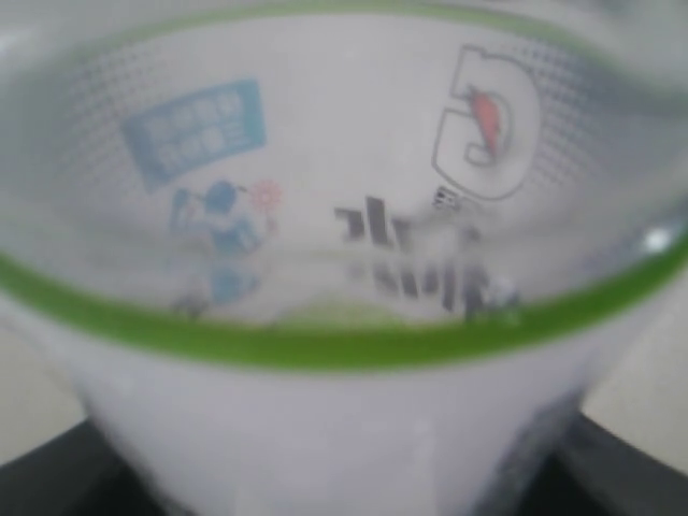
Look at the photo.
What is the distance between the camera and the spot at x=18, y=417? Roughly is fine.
Close to 20 cm.
